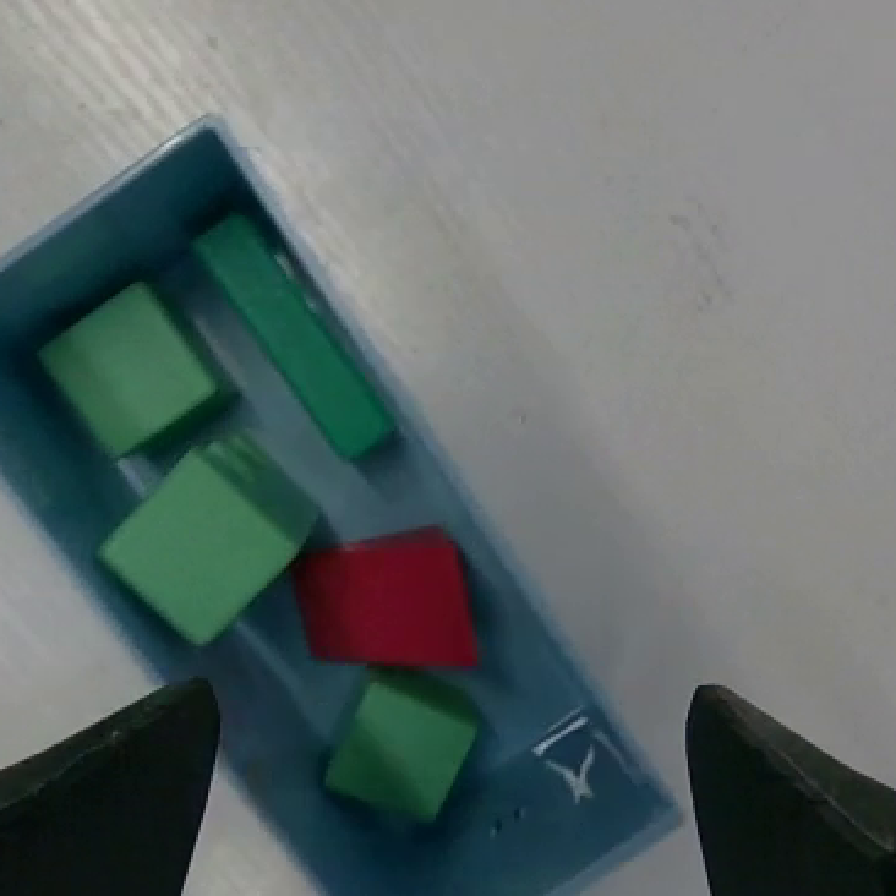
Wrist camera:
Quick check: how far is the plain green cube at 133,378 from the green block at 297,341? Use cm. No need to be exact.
Around 4 cm, point to point.
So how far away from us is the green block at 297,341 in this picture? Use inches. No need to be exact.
9 in.
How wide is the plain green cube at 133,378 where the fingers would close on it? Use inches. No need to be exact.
Close to 1 in.
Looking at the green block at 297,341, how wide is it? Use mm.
Around 14 mm, I'd say.
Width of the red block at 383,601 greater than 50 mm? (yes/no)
No
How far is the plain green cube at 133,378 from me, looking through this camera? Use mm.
I'd say 220 mm.
